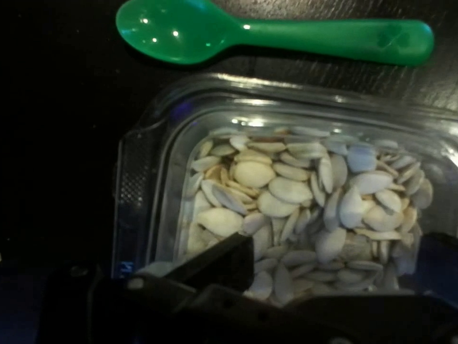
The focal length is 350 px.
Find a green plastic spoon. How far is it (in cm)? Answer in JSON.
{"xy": [278, 34], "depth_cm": 17.8}
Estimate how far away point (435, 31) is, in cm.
19.0
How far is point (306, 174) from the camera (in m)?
0.167
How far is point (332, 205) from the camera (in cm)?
16.6
